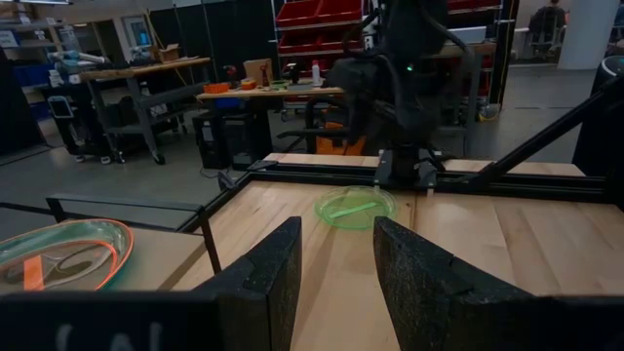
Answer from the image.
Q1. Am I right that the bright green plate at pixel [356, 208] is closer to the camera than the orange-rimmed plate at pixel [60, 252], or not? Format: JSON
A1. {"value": false}

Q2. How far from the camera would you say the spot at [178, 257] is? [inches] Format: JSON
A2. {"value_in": 11.0}

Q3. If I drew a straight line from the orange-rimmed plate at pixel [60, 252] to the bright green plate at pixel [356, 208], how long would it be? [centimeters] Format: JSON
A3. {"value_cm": 45.5}

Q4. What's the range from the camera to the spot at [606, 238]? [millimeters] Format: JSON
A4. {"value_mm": 476}

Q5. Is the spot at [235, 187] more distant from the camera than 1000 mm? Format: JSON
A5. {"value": false}

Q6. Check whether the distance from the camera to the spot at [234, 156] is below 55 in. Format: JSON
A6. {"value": false}

